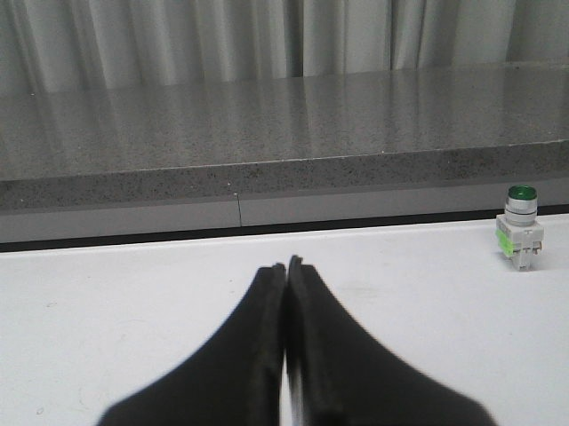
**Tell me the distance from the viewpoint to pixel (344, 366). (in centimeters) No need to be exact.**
7 cm

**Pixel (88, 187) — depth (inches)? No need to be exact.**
20 in

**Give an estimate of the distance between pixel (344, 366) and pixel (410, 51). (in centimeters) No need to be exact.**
110 cm

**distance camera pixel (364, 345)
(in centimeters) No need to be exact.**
8 cm

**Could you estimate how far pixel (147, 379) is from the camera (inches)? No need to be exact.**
13 in

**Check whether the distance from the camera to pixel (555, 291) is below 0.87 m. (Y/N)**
Y

